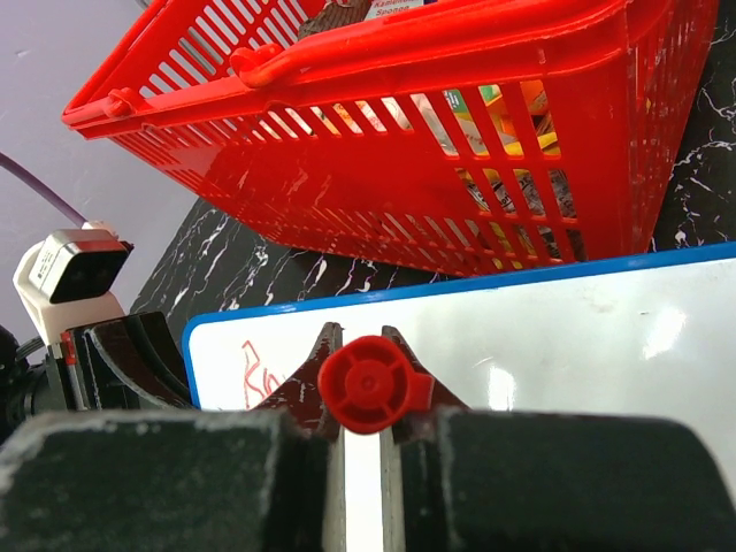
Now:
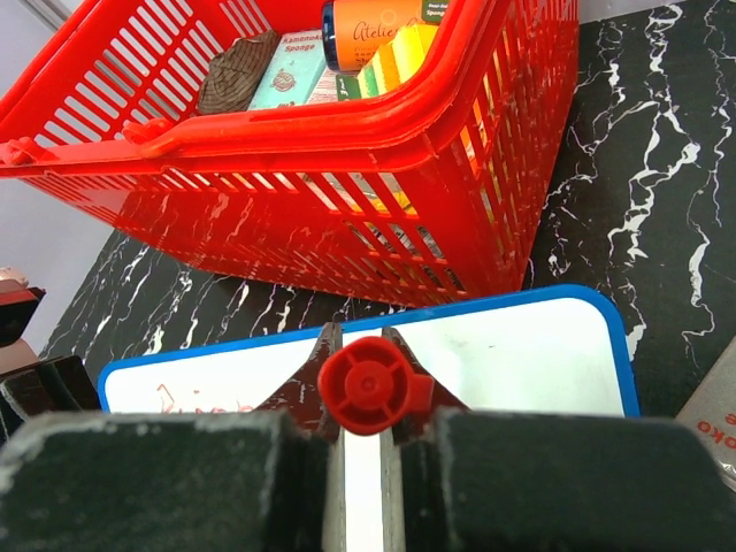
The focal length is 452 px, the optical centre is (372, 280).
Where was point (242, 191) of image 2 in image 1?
[344, 136]
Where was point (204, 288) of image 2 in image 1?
[280, 263]
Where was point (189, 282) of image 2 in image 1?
[265, 256]
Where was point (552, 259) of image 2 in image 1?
[680, 236]
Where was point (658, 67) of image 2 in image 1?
out of view
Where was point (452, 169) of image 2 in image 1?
[623, 86]
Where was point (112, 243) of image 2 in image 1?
[191, 218]
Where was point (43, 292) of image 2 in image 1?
[131, 246]
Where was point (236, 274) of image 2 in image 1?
[315, 247]
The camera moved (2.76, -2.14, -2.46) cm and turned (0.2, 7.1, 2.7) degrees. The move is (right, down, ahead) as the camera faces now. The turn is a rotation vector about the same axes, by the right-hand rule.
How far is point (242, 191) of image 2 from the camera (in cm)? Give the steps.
In image 1: (344, 136)
Lens distortion: small
With the camera's turn undone = (344, 136) rotated by (-0.2, -7.1, -2.7) degrees = (280, 138)
Disparity in y = 138 - 191 = -53 px
Pixels from centre = 138 - 280 = -142 px
Depth = (focal length * move down - pixels from centre * move ahead) / disparity = (452 * (-2.14) - (-142) * (-2.46)) / (-53) = (-967.28 - 349.32) / (-53) = -1316.6 / (-53) = 24.8 cm
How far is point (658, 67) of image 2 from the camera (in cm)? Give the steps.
In image 1: out of view, so can't triangulate
Depth ≈ 39.1 cm
